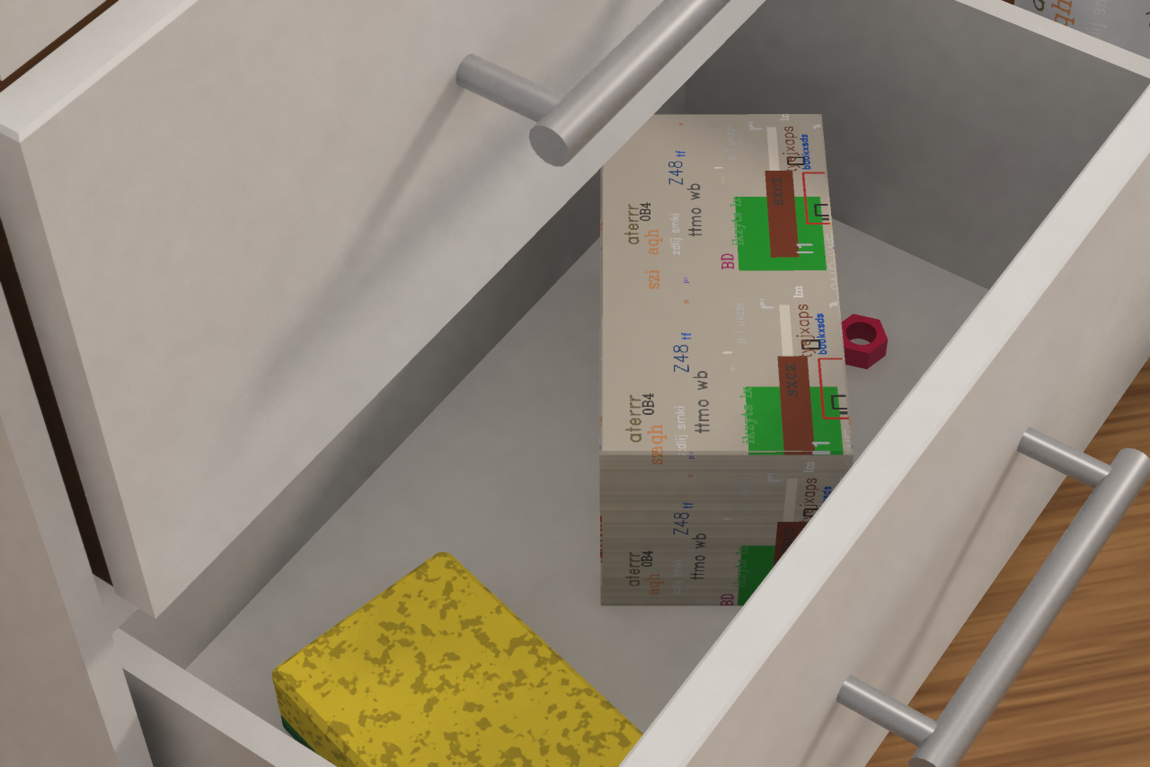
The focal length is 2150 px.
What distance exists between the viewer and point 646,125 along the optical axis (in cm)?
69.5

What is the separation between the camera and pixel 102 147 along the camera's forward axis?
0.387 meters

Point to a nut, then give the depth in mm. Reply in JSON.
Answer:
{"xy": [865, 332], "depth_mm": 732}

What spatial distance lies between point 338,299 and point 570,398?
0.245m

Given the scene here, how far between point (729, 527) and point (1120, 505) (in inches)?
4.43

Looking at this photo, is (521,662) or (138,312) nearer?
(138,312)

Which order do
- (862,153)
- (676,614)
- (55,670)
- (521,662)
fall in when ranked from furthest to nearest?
(862,153)
(676,614)
(521,662)
(55,670)

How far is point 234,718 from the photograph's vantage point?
1.658ft

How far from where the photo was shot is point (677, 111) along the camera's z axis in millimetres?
779

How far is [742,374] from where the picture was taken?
625 mm

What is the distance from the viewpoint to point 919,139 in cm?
72.2

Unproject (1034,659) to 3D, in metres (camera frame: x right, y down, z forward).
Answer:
(0.142, 0.085, 0.664)

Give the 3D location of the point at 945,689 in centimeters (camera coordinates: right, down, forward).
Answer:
(11.3, 9.4, 65.7)

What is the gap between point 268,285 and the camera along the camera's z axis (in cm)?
45.4

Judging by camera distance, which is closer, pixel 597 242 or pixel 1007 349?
pixel 1007 349

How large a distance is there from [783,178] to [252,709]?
0.762 feet

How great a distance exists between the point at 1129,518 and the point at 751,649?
0.258 m

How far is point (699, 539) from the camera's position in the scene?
637 mm
